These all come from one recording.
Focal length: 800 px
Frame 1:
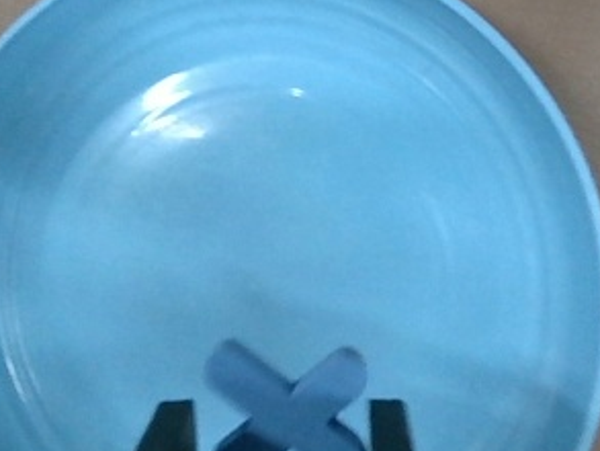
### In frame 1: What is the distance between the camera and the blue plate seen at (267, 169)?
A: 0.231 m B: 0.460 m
A

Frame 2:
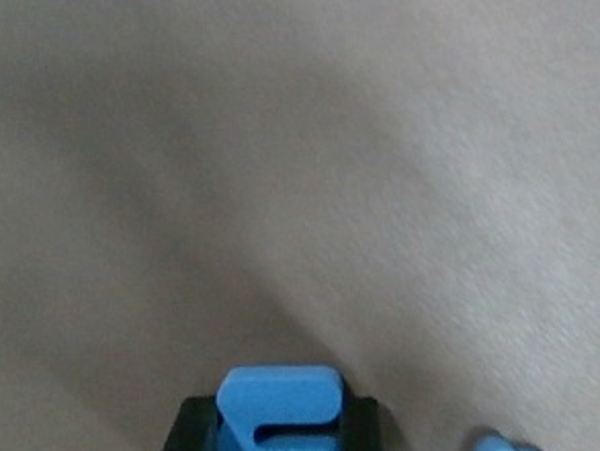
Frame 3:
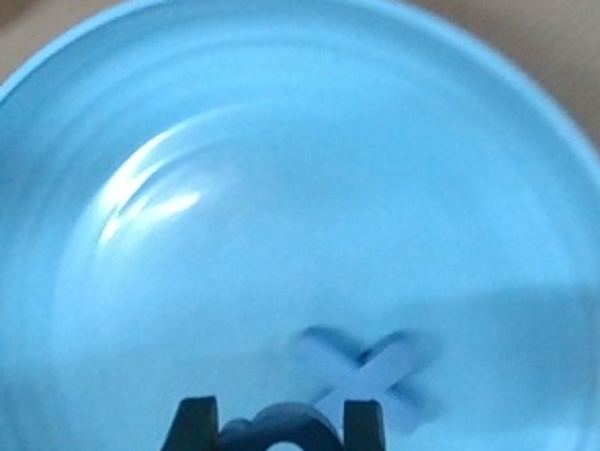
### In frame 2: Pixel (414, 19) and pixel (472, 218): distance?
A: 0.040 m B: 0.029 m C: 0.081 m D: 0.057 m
A

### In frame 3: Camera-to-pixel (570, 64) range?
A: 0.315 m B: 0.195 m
B

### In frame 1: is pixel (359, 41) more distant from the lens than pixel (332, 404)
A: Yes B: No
A

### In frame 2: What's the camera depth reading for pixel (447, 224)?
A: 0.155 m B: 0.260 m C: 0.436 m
A

